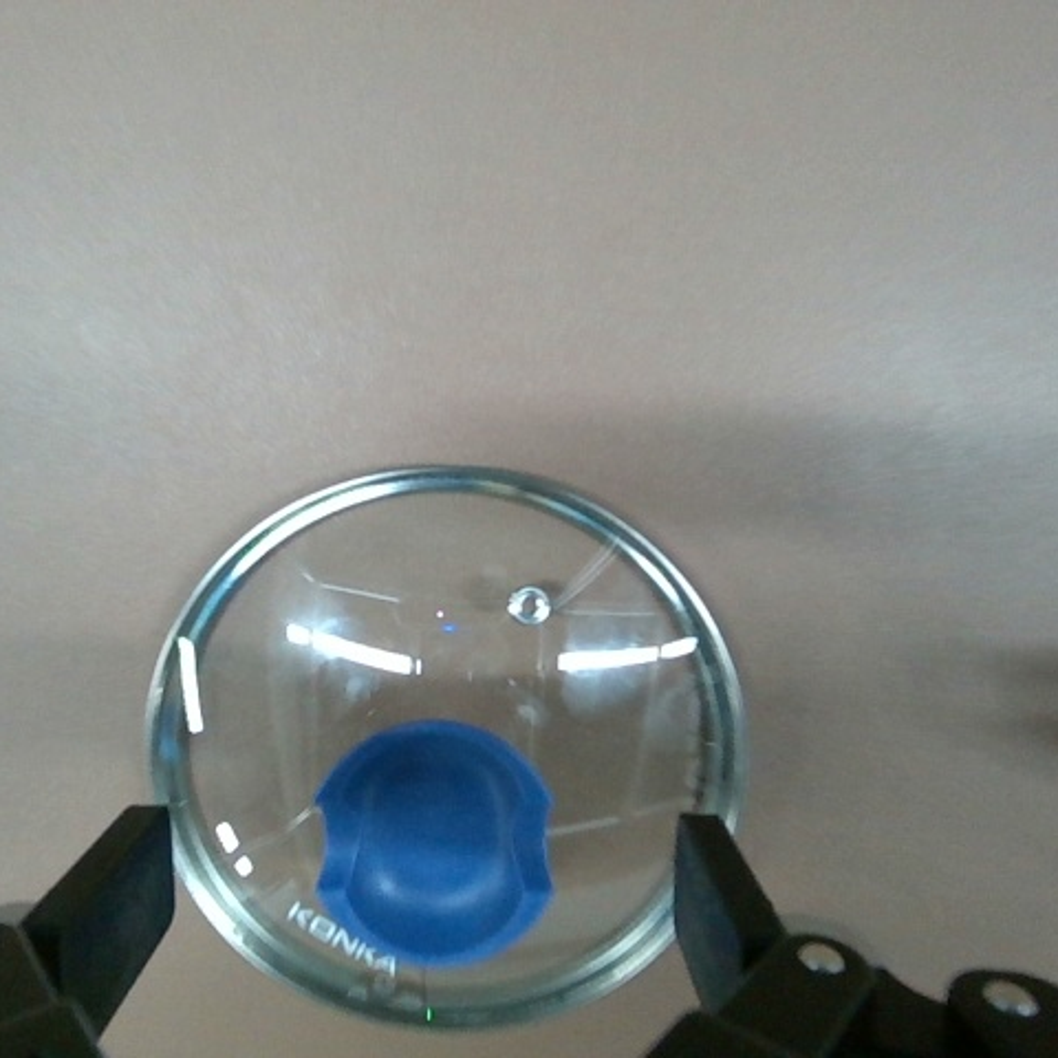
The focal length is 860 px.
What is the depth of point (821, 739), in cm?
25.8
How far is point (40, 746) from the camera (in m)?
0.26
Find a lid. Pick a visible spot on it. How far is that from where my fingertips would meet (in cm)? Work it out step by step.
Where the fingertips would meet: pixel (425, 861), depth ≈ 16.4 cm
Lid: pixel (444, 699), depth ≈ 25.5 cm
Forward = object depth - fingertip depth = 25.5 - 16.4 = 9.1 cm
Right of the fingertips ≈ 0.0 cm
Down from the fingertips ≈ -1.4 cm
Distance = sqrt(forward^2 + right^2 + down^2) = sqrt(9.1^2 + 0.0^2 + (-1.4)^2) = 9.2 cm
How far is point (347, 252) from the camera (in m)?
0.24
